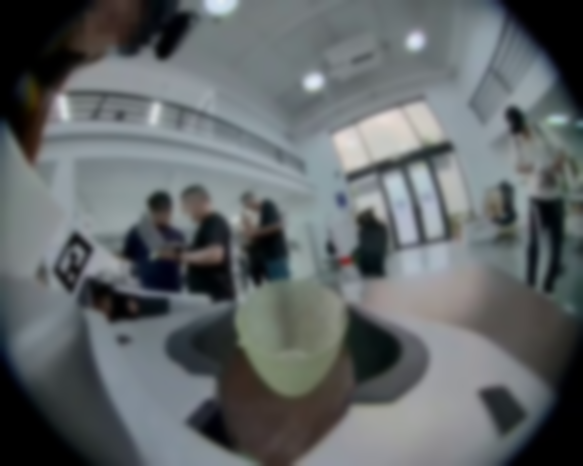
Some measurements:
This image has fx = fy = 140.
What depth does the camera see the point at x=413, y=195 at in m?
Close to 3.03 m.
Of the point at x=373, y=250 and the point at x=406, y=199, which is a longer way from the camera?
The farther one is the point at x=406, y=199.
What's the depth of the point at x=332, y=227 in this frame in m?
Around 3.81 m.
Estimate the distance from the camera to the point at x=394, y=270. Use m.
The point at x=394, y=270 sits about 2.29 m away.
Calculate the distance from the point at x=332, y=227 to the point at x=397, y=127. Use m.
approx 3.74 m
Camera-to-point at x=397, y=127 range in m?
Close to 2.89 m.
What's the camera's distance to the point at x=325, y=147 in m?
Roughly 4.05 m from the viewpoint.
